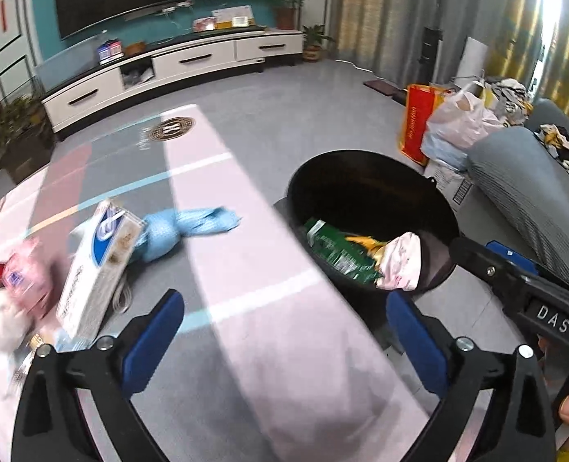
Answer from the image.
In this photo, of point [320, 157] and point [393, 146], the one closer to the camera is point [320, 157].
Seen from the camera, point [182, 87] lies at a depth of 1491 mm.
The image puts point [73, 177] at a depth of 312 mm.
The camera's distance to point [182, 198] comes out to 287 mm.
